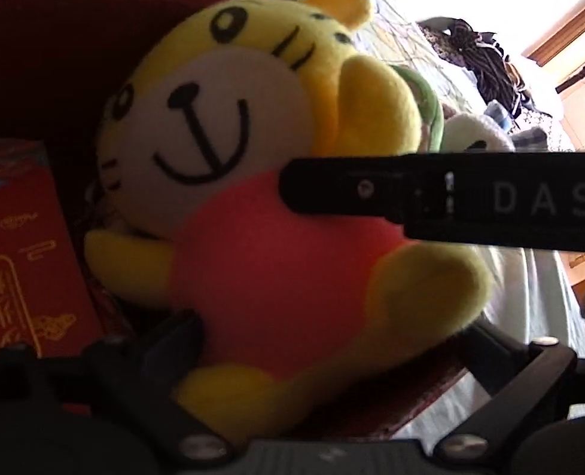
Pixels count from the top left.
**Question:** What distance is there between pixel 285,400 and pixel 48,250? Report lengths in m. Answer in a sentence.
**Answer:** The segment joining pixel 285,400 and pixel 48,250 has a length of 0.116 meters.

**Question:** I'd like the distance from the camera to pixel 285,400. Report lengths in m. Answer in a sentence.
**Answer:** Relative to the camera, pixel 285,400 sits at a depth of 0.130 meters.

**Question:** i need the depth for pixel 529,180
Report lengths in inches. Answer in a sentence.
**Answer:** Relative to the camera, pixel 529,180 sits at a depth of 3.1 inches.

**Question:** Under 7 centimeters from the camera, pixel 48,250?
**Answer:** Nope

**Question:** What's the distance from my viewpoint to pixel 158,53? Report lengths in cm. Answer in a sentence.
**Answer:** From the lens, pixel 158,53 is about 16.4 centimeters away.

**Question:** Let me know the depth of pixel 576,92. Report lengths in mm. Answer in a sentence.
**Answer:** The camera sees pixel 576,92 at a depth of 2256 millimeters.

